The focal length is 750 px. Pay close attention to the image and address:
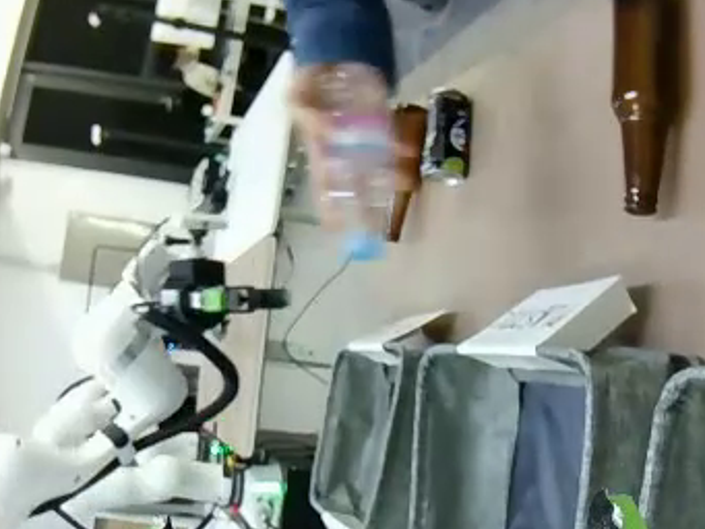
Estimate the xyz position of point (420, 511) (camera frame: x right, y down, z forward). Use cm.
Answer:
(6.7, 23.9, 70.5)

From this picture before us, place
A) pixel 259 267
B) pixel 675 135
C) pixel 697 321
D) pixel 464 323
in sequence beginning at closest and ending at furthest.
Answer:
pixel 697 321
pixel 675 135
pixel 464 323
pixel 259 267

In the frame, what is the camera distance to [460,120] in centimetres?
92.6

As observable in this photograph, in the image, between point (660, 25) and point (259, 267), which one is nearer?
point (660, 25)

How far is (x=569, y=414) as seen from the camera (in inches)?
24.60

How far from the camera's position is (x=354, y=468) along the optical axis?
101.4 cm

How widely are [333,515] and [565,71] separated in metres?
0.565

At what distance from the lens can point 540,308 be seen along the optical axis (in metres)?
0.603

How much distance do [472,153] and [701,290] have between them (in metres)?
0.451

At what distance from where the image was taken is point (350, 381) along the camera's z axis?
1.029 m

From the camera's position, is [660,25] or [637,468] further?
[660,25]

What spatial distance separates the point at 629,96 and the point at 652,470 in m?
0.299

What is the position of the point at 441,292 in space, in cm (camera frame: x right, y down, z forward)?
(11.1, 3.4, 93.9)

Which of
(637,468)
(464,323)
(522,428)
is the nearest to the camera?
(637,468)

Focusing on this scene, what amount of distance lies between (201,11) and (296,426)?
374.2 centimetres

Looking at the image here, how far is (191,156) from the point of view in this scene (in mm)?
6123

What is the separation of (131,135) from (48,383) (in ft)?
6.824

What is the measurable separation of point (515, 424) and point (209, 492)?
1566mm

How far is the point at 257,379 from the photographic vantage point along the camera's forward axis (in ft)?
6.844

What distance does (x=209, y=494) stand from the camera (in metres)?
2.069

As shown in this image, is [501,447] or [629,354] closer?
[629,354]

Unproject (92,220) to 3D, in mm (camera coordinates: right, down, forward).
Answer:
(-2074, -386, 5803)

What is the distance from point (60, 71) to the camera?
570.6 cm
